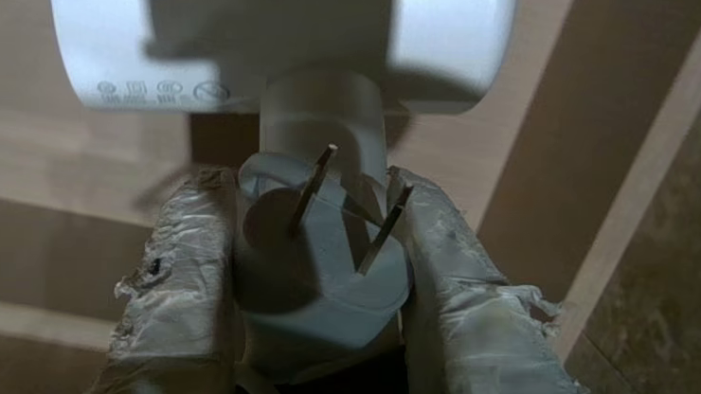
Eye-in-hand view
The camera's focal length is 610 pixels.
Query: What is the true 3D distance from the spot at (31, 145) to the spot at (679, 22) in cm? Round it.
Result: They're about 35 centimetres apart.
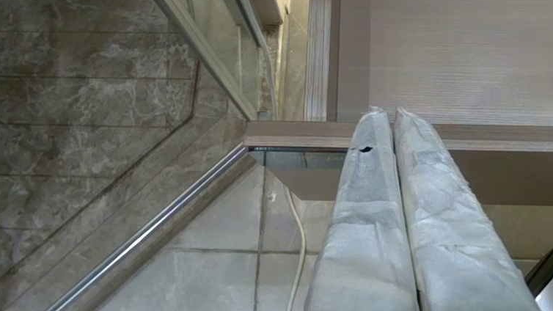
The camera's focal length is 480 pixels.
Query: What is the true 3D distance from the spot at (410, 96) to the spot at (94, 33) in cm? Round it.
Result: They're about 57 centimetres apart.
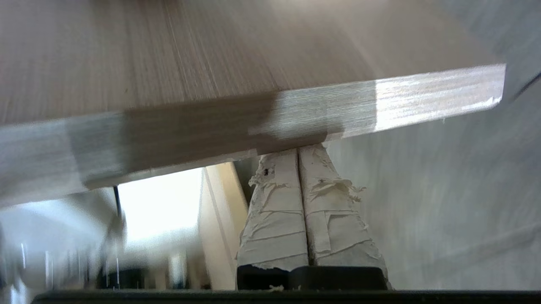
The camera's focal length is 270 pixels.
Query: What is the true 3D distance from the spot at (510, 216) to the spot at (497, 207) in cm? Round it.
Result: They're about 2 centimetres apart.
